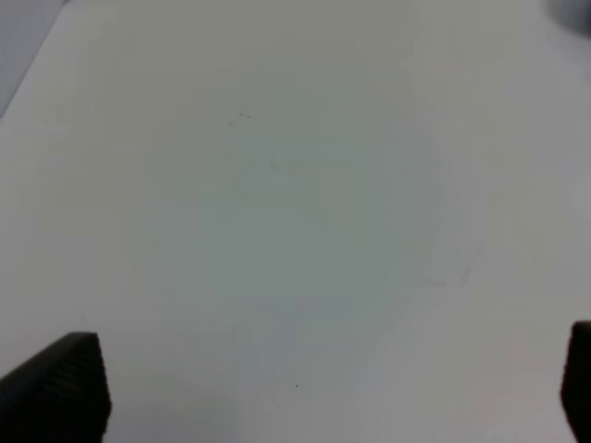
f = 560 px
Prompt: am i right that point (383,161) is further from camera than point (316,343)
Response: yes

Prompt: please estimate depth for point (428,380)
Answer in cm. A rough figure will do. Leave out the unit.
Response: 32

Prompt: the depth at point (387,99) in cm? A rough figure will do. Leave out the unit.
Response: 45

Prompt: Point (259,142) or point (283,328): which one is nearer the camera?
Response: point (283,328)

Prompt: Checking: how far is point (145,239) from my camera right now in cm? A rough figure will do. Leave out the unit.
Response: 38

